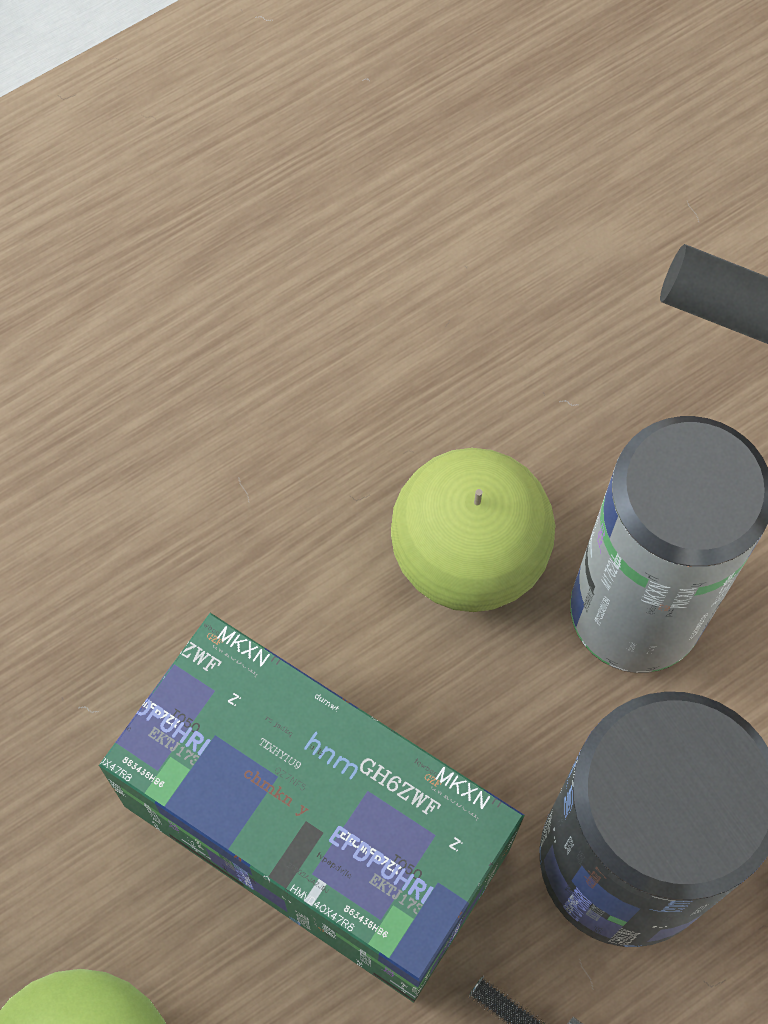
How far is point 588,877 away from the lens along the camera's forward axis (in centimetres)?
56.9

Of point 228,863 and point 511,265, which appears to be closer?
point 228,863

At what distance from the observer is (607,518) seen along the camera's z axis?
1.921 feet

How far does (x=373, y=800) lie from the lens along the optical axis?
59.3cm

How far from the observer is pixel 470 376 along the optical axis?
2.395 feet

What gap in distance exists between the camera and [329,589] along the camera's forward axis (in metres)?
0.69

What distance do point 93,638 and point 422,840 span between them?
17.2 centimetres

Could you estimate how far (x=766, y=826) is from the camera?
540 mm

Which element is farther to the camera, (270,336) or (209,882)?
(270,336)

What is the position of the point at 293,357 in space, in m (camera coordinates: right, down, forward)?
(-0.038, -0.065, 0.732)

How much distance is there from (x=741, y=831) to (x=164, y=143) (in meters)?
0.41

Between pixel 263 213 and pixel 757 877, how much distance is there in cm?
34.4

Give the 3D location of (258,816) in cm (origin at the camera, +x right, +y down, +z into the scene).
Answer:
(-4.2, 10.3, 59.0)

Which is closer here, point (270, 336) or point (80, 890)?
point (80, 890)

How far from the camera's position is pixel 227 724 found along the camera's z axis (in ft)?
1.98

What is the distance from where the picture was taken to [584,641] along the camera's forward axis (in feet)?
2.23

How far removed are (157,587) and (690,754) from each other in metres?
0.24
